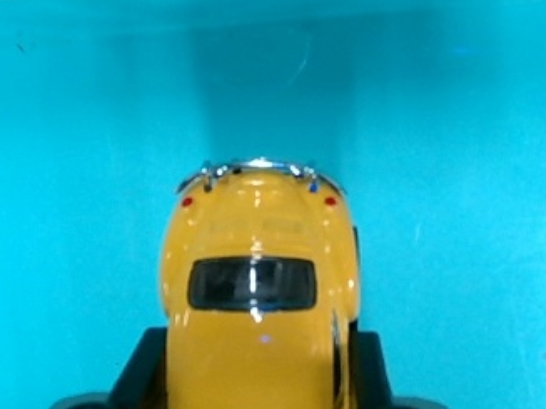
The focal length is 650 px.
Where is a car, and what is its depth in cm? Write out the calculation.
Location: (261, 247)
Edges: (167, 344), (349, 344)
Apparent span = 349 - 167 = 182 px
Real span ≈ 3.9 cm
Depth = focal length · real span / apparent span = 650 · 3.9 / 182 = 13.9 cm
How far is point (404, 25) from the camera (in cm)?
21.9
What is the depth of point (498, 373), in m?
0.230
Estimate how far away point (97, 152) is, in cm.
25.5
